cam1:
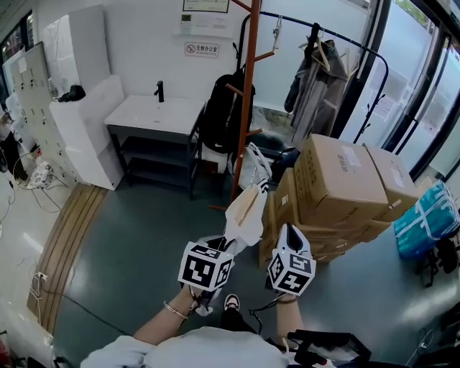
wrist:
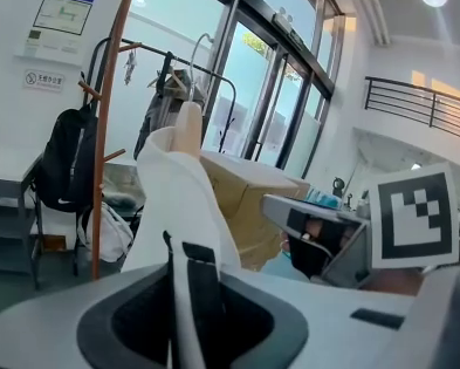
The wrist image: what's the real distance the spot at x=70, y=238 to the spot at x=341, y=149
~428cm
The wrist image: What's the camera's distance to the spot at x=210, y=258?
~9cm
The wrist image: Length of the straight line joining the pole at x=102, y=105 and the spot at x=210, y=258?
~59cm
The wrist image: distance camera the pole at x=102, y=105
~43cm
